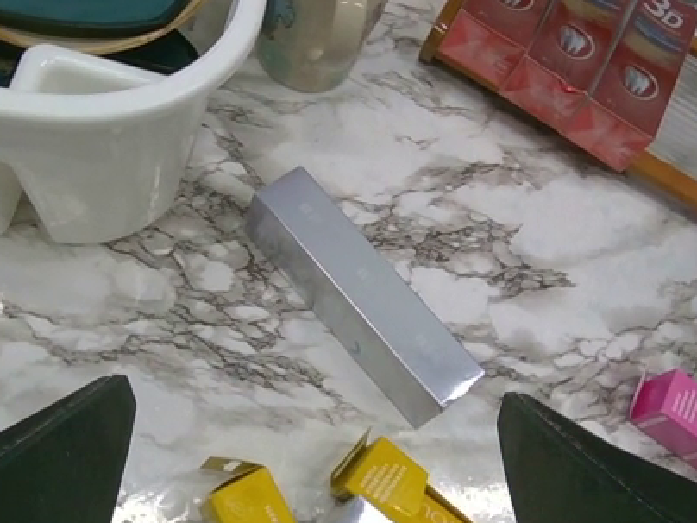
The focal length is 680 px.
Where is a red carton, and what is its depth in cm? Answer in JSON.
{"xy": [615, 125], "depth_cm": 48.1}
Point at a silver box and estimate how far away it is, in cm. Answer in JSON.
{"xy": [357, 296], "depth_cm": 39.1}
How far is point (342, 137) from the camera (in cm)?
48.6
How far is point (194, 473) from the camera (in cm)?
37.2
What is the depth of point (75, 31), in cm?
37.3
